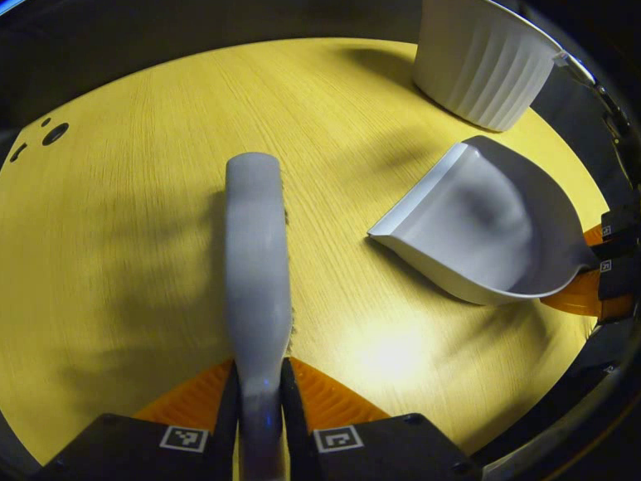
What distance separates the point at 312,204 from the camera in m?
0.208

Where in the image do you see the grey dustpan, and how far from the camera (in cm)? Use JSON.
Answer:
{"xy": [482, 225], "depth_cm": 22.9}

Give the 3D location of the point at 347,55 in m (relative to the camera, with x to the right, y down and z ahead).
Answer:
(0.070, -0.358, 0.352)

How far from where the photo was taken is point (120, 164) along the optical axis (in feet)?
0.649

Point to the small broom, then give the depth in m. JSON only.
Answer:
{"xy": [257, 272], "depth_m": 0.115}

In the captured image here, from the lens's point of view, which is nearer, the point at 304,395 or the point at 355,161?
the point at 304,395

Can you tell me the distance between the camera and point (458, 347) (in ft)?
0.586

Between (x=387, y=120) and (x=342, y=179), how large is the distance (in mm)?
126

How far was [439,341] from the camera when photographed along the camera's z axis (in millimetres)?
179

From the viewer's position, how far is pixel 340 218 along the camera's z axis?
207 mm

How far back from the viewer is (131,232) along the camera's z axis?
171mm

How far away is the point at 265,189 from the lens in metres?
0.135

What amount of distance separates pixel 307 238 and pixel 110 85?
440 mm

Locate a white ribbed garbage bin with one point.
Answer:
[478,63]

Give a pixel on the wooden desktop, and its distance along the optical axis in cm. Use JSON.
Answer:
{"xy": [122, 214], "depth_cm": 17.6}

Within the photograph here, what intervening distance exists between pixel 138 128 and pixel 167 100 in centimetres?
6.4

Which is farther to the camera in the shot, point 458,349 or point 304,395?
point 458,349

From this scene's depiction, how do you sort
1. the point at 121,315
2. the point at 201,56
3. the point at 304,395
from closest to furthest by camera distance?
the point at 304,395, the point at 121,315, the point at 201,56

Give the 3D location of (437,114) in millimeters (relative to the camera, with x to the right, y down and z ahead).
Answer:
(172, -193, 303)

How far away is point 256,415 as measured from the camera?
0.092m

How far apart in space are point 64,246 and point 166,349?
147 mm
